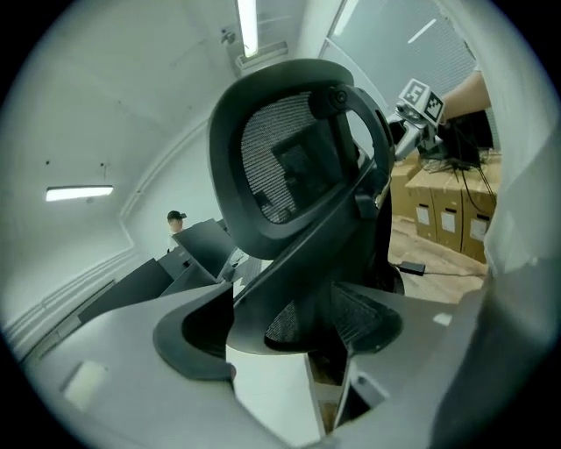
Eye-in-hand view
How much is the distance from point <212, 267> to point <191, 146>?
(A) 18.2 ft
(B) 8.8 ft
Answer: B
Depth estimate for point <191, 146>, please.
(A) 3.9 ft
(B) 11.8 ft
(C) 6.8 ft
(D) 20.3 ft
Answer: C
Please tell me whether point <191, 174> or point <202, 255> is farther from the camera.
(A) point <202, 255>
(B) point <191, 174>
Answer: B
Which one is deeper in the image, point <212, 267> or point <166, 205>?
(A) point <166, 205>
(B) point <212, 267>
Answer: A
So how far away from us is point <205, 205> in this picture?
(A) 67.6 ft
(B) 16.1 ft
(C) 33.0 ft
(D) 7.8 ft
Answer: D
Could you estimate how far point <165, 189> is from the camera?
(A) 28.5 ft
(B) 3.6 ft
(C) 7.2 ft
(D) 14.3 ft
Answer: C
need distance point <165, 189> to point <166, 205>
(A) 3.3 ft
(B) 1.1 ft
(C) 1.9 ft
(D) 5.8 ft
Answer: B
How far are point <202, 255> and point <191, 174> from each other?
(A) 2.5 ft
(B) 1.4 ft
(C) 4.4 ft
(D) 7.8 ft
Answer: D
